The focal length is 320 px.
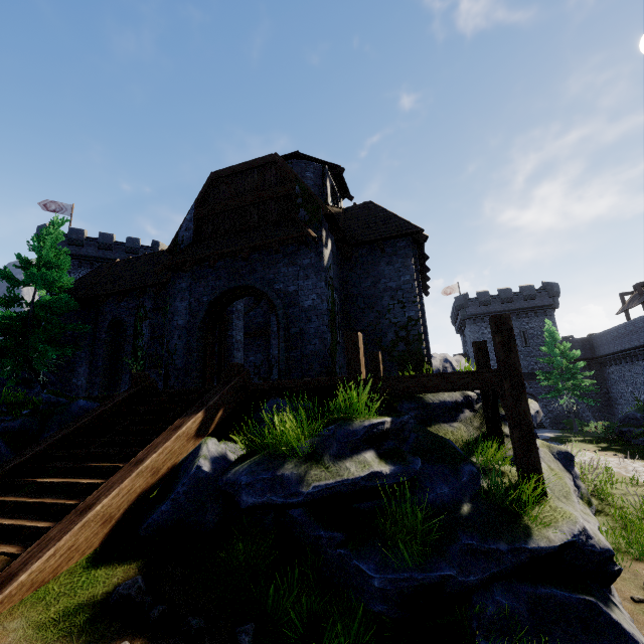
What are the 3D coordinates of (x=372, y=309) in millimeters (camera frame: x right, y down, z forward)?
(2055, -509, 13023)

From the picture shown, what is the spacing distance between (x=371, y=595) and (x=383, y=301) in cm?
1010

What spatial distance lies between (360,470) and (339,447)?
0.46 m

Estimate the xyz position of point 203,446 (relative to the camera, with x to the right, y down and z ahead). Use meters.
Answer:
(-1.92, 2.02, 5.24)

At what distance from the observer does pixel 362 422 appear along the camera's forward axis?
5.28 metres

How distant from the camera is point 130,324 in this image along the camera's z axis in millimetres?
17016

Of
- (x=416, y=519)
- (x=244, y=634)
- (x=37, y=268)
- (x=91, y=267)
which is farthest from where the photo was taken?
(x=91, y=267)

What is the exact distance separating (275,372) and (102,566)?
1554cm

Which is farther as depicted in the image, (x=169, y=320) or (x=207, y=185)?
(x=207, y=185)

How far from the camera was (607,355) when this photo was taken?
36.2 metres

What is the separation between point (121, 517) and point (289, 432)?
258 centimetres

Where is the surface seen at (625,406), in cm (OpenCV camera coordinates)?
(3274, 907, 3475)

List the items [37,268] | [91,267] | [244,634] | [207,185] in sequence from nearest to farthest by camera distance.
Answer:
[244,634]
[207,185]
[37,268]
[91,267]

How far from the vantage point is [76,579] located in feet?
12.1

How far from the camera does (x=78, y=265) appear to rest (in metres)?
33.4

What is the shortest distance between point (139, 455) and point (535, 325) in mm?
45114

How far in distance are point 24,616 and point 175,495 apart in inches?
67.5

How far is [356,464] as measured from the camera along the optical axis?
4.79m

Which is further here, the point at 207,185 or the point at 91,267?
the point at 91,267

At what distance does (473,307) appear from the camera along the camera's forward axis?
137 ft

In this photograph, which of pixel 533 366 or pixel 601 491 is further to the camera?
pixel 533 366

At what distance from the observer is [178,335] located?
12.0m

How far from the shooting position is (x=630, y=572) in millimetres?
6344
